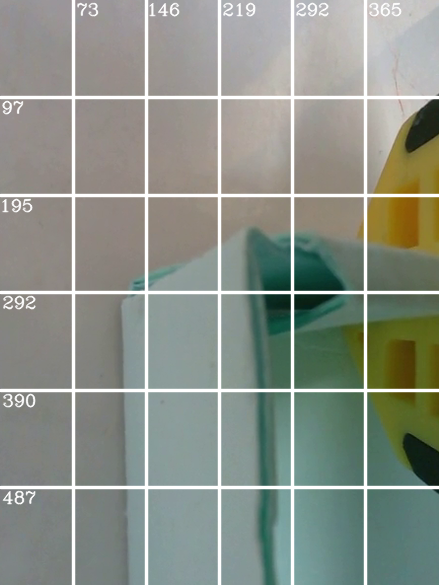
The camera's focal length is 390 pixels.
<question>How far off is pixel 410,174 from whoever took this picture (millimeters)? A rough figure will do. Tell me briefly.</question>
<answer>About 61 millimetres from the camera.</answer>
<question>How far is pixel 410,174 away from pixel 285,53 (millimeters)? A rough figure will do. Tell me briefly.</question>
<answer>Just about 58 millimetres.</answer>
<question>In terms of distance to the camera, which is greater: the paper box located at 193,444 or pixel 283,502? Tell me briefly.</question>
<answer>Pixel 283,502 lies farther out.</answer>
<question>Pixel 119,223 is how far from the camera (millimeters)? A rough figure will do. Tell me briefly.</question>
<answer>Approximately 65 millimetres.</answer>
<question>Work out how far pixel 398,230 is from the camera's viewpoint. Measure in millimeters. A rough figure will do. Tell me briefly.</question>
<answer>Depth: 70 millimetres.</answer>
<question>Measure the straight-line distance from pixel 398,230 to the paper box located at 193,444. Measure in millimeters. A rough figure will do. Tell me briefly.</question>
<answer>It comes to 52 millimetres.</answer>
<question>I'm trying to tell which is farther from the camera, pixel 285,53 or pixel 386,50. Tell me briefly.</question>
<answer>The more distant is pixel 386,50.</answer>
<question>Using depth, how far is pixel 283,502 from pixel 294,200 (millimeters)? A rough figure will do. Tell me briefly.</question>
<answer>Estimated: 64 millimetres.</answer>
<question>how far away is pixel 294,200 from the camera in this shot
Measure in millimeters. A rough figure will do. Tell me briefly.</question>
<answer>It's about 90 millimetres away.</answer>
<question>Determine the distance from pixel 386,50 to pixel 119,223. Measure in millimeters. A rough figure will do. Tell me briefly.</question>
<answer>Best guess: 120 millimetres.</answer>
